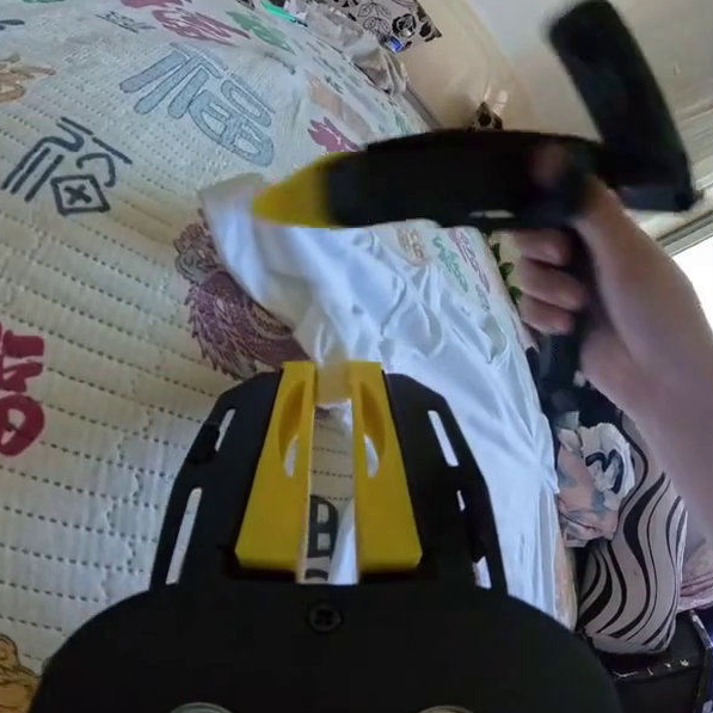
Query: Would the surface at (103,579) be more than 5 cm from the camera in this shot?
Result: yes
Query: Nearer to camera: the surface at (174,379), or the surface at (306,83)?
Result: Checking the surface at (174,379) against the surface at (306,83), the one with less depth is the surface at (174,379).
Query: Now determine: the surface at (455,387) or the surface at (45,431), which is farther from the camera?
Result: Between the surface at (455,387) and the surface at (45,431), the more distant from the lens is the surface at (455,387).
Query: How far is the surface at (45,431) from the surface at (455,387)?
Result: The 3D distance between the surface at (45,431) and the surface at (455,387) comes to 34.7 cm.
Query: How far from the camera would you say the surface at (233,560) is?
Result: From the viewpoint of this photo, the surface at (233,560) is 6.0 cm away.
